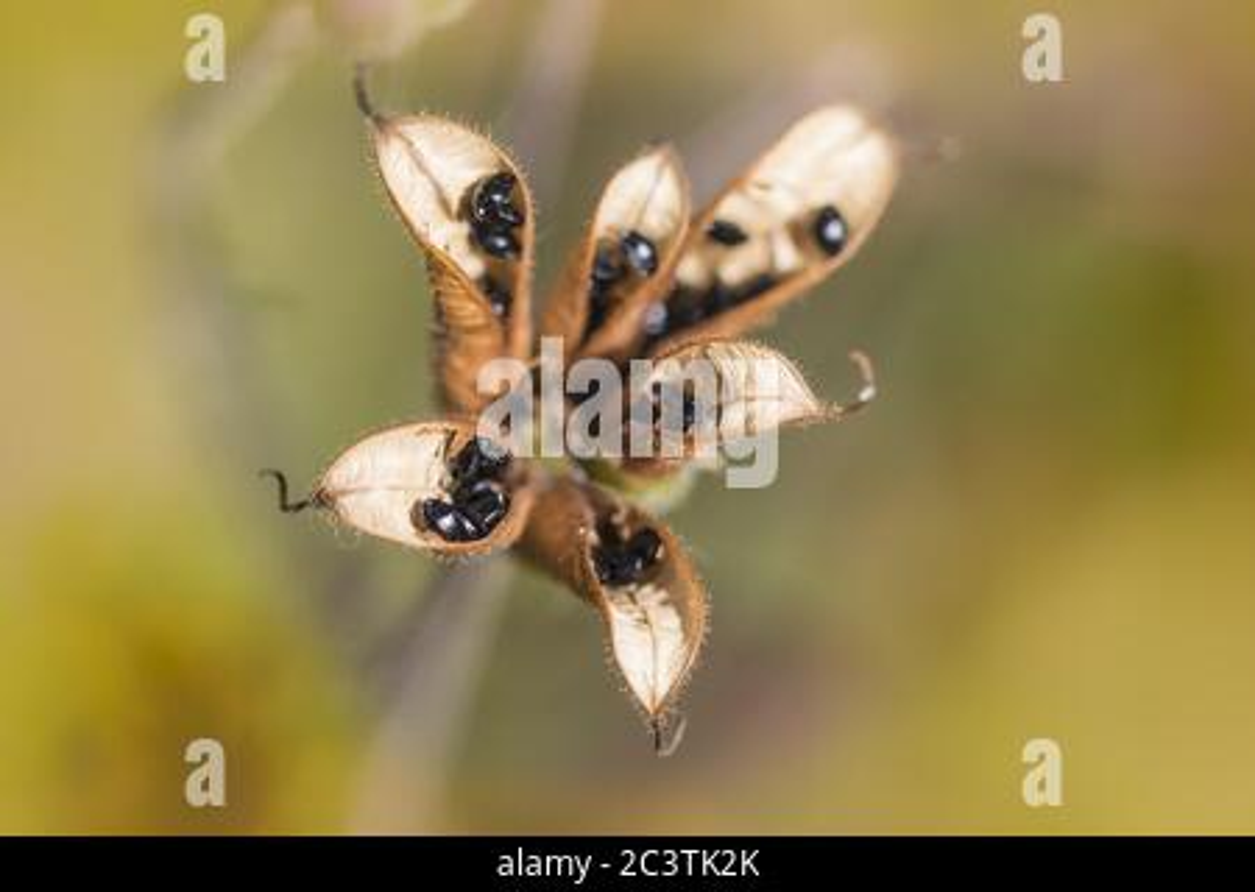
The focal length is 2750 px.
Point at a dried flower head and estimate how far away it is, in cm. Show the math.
Location: (606, 319)
Edge pixels: (467, 553), (829, 107)
Size in the image = sqrt((829 - 467)**2 + (553 - 107)**2) = 574 px
Actual size ~ 2.6 cm
Depth = focal length * actual size / size in the image = 2750 * 2.6 / 574 = 12.5 cm
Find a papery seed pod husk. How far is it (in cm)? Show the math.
Location: (453, 246)
Edge pixels: (425, 115), (495, 397)
Size in the image = sqrt((495 - 425)**2 + (397 - 115)**2) = 291 px
Actual size ~ 1.3 cm
Depth = focal length * actual size / size in the image = 2750 * 1.3 / 291 = 12.3 cm
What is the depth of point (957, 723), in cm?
15.4
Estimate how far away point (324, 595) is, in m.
0.15
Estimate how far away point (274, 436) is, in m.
0.15
